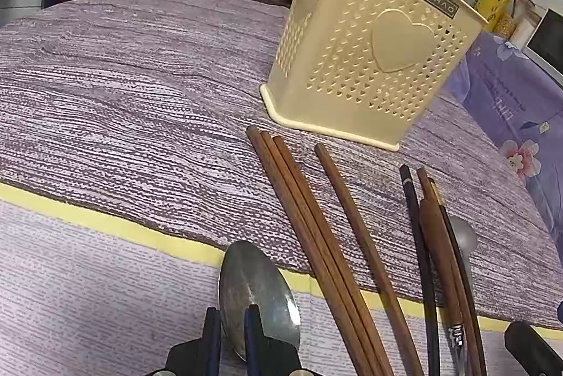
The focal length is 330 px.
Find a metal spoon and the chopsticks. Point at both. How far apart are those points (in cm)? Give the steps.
Metal spoon: at (259, 296), depth ≈ 13.3 cm
Chopsticks: at (318, 248), depth ≈ 17.0 cm
Gap in the image plane ≈ 3.9 cm
Depth gap = 17.0 − 13.3 = 3.7 cm
Total distance = √(gap in the image plane² + depth gap²) = √(3.9² + 3.7²) = 5.4 cm
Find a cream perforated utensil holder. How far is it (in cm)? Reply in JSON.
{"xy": [371, 55], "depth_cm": 19.4}
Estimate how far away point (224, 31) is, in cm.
35.0
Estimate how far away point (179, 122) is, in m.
0.213
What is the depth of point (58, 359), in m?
0.107
